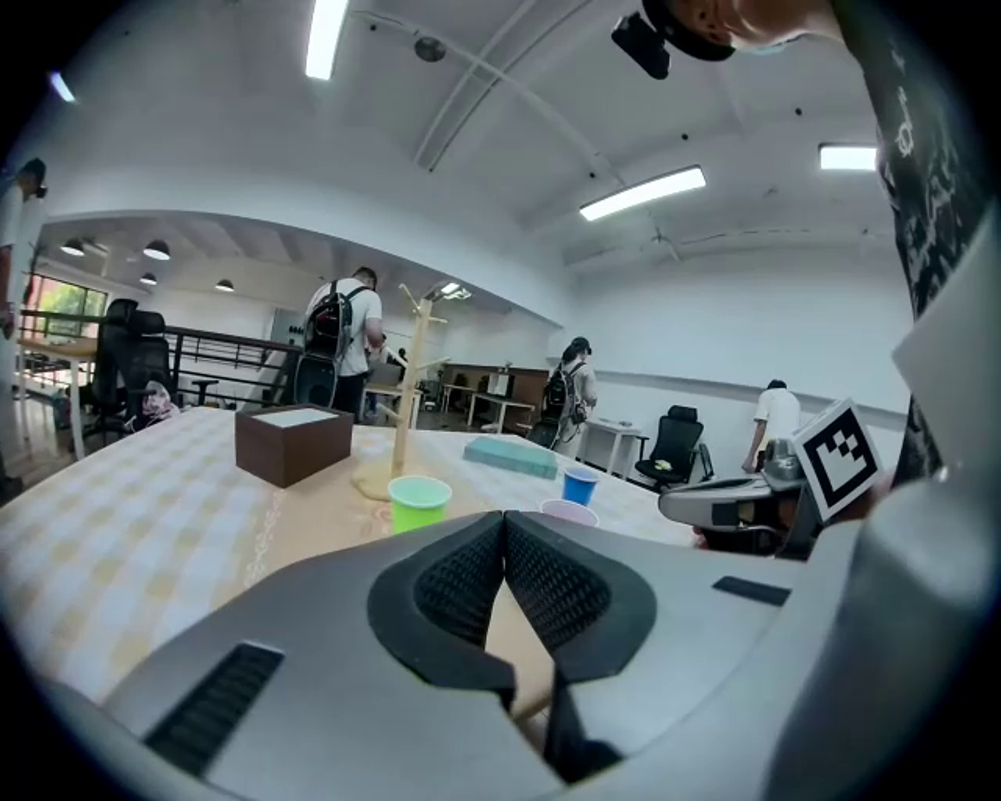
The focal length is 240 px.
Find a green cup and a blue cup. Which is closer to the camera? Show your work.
Green cup: at (418, 499), depth ≈ 25.3 cm
Blue cup: at (579, 482), depth ≈ 41.1 cm
Compare the depths: 25.3 < 41.1
Answer: green cup
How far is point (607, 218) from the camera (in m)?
2.372
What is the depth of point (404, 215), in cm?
212.2
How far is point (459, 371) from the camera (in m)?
5.712
